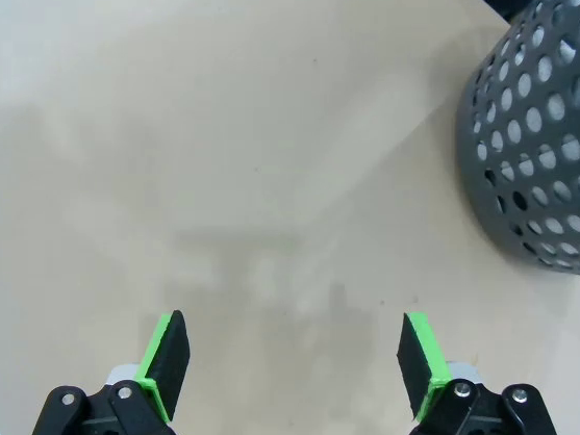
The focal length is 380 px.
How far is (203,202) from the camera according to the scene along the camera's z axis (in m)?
0.24

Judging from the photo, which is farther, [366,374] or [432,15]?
[432,15]

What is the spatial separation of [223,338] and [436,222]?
17.4 centimetres

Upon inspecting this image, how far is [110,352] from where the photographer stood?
0.22m

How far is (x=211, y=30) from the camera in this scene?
0.845 feet

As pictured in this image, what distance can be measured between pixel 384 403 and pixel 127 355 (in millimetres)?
183

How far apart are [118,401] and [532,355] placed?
0.33m

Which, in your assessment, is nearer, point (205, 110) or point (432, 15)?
point (205, 110)

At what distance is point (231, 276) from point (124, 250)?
7.3cm

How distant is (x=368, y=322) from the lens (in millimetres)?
251

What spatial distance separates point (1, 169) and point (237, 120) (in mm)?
183

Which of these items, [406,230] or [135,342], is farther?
[406,230]

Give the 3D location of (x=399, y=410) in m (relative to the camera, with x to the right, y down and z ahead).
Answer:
(0.081, 0.144, 0.247)

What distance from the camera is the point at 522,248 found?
0.24m

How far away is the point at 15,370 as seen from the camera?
205mm

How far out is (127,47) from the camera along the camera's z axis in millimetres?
246

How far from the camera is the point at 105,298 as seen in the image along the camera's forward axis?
0.22 m

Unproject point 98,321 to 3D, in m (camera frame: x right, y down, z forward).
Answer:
(-0.127, 0.068, 0.221)

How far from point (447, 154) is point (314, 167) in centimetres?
10.9

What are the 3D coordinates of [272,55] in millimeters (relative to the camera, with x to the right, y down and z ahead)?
(-13, -120, 263)

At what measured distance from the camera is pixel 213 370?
0.23 metres
